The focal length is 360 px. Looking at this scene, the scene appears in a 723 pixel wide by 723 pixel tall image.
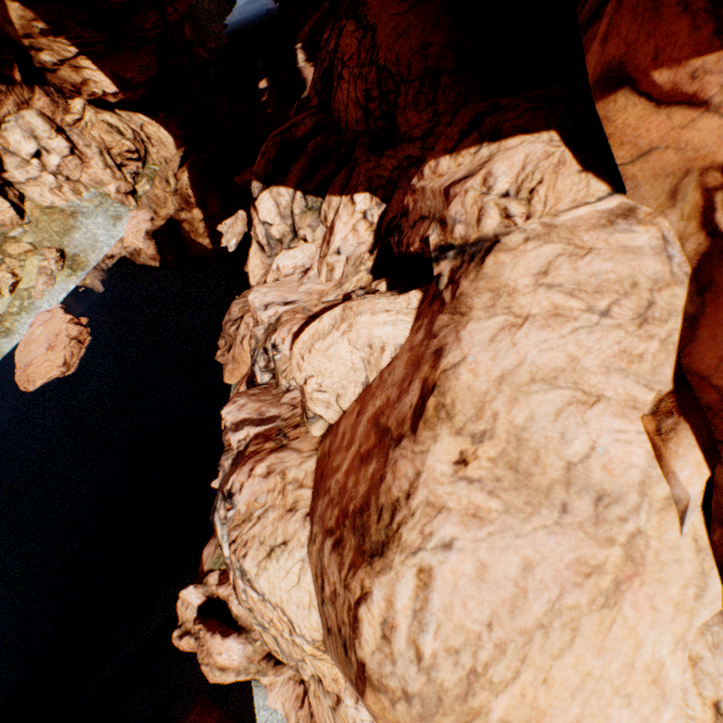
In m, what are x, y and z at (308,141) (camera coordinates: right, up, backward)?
(-1.90, 7.93, -13.05)

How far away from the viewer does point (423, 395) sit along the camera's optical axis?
4.82 meters

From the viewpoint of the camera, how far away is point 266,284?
12883 millimetres

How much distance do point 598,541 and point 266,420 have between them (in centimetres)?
672

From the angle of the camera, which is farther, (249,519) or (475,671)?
(249,519)

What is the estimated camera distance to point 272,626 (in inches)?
238

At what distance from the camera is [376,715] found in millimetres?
3748

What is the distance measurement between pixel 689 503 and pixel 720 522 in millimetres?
293

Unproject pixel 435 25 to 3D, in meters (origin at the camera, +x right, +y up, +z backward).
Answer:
(2.12, 9.61, -10.34)

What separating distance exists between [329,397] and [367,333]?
1463 millimetres

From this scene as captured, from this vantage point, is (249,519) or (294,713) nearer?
(249,519)

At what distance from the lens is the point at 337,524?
500cm

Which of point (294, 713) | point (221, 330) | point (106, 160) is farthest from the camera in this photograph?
point (106, 160)

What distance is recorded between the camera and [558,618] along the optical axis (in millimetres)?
3477

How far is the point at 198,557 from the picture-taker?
41.3 feet

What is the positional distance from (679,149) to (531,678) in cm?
623

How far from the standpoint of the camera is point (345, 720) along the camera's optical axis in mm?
5883

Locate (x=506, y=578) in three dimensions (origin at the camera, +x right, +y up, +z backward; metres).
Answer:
(1.44, -2.16, -3.59)

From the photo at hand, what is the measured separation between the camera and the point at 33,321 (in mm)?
20406

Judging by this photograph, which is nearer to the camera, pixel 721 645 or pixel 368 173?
pixel 721 645

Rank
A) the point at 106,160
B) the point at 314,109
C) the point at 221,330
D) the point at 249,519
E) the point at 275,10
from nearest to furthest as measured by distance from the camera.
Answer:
the point at 249,519 → the point at 314,109 → the point at 221,330 → the point at 106,160 → the point at 275,10

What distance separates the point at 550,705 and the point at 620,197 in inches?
239

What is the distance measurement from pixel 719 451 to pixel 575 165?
457cm
